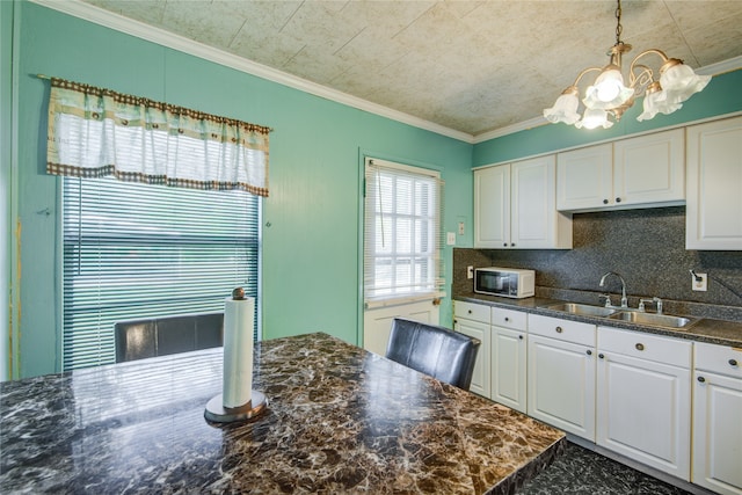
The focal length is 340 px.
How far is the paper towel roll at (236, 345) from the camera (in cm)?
91.6
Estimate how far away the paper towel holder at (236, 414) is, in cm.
91.6
